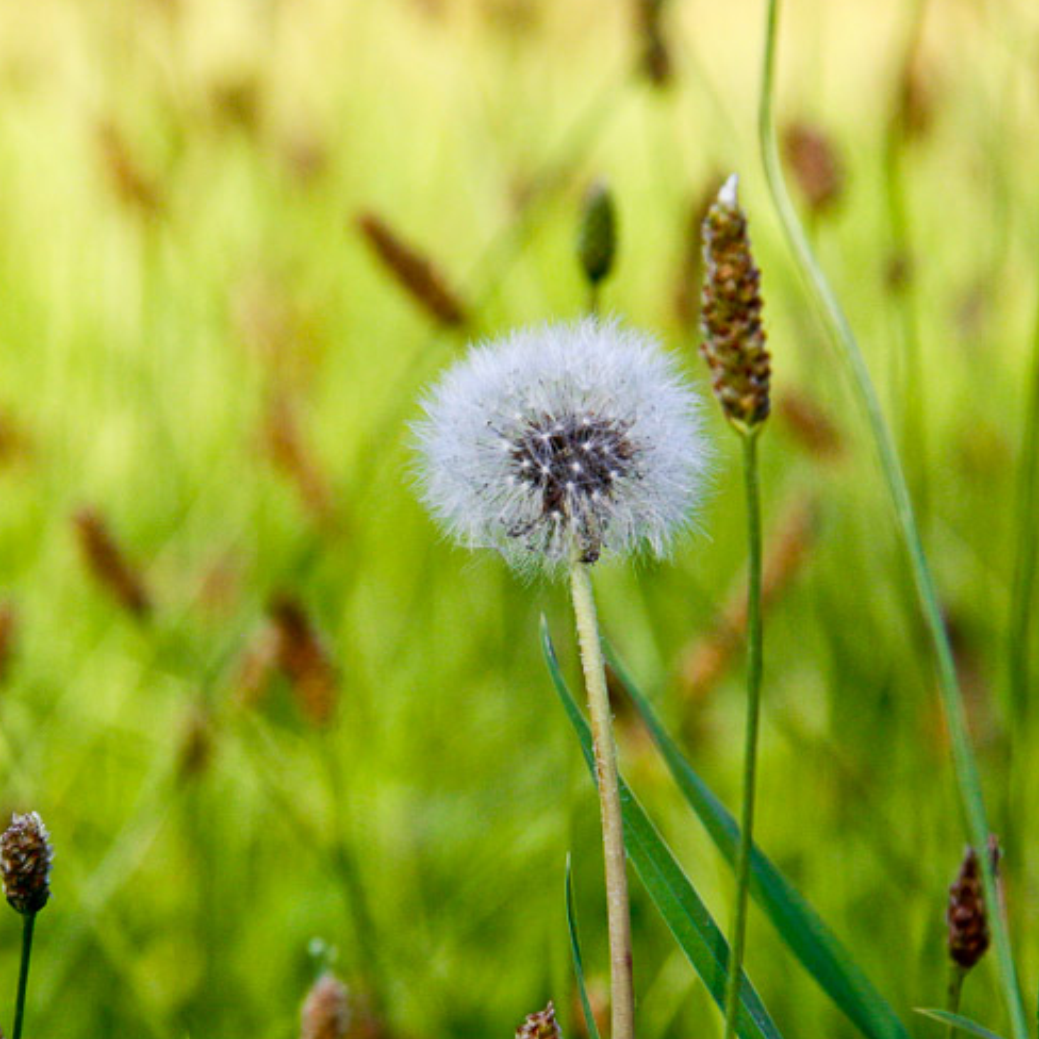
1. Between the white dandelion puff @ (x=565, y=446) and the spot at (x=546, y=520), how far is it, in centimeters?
1.2 cm.
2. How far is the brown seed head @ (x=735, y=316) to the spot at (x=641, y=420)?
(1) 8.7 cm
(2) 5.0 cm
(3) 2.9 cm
(2)
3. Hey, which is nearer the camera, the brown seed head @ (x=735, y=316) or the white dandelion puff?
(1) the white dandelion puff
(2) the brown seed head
(2)
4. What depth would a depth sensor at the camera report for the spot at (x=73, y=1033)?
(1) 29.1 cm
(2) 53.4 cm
(2)
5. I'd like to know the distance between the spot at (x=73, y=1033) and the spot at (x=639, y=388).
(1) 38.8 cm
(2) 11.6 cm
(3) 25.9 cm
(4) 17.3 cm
(3)
